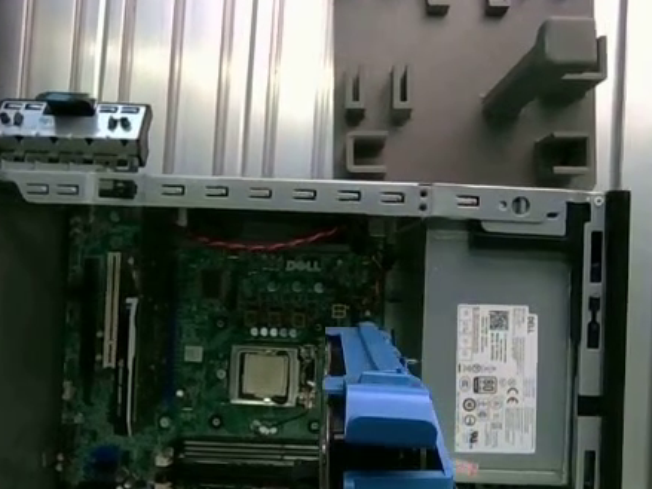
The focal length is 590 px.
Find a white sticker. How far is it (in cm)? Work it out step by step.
Pixel: (492, 361)
Edges: (496, 305), (496, 454)
Size in the image = 454 - 305 = 149 px
Actual size ≈ 7.8 cm
Distance from the camera = focal length * actual size / size in the image = 590 * 7.8 / 149 = 30.9 cm
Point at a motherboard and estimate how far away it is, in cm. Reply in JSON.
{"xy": [241, 347], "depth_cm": 44.1}
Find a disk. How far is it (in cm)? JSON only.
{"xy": [382, 467], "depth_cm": 11.6}
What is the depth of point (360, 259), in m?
0.448
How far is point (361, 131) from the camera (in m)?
0.427
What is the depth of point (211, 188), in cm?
29.3
